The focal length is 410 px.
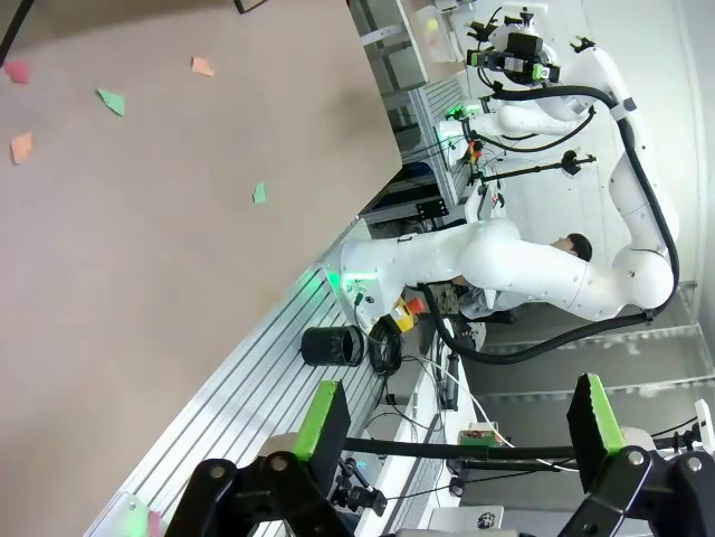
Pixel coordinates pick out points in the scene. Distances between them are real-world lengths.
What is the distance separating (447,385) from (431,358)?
3.89 inches

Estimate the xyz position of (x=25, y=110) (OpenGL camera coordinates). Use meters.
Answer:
(-0.295, 0.146, -0.248)

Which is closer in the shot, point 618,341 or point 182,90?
point 182,90

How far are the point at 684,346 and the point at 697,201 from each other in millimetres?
1229

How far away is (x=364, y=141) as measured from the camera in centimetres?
80.1

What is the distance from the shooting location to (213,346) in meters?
0.44

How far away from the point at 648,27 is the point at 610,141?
101.3cm

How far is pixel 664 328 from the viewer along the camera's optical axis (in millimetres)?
2837

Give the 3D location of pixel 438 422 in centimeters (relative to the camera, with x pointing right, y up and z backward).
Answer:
(22.7, -41.3, -106.7)

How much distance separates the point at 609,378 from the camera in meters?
2.73

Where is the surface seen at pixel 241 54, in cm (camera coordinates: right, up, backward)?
(-16.4, 31.2, -49.9)

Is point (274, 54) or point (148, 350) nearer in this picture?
point (148, 350)

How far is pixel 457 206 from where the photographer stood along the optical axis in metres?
1.92

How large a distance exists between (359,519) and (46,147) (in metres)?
0.82

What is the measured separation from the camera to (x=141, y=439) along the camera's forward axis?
1.100 feet

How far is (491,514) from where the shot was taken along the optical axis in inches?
34.62

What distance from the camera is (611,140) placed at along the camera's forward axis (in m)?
2.64

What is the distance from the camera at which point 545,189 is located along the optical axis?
3.16m

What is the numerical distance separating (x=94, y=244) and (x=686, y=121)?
3.56 meters

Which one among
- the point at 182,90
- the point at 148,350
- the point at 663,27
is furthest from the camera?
the point at 663,27

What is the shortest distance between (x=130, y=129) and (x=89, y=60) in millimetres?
90

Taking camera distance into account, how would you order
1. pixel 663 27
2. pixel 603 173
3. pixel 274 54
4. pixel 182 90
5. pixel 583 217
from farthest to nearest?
pixel 583 217
pixel 603 173
pixel 663 27
pixel 274 54
pixel 182 90

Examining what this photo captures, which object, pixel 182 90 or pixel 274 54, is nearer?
pixel 182 90
